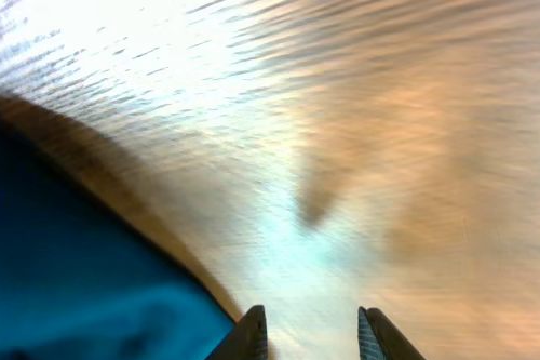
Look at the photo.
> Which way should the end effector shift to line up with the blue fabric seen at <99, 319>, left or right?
left
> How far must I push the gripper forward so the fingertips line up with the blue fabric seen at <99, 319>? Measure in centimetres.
2.0
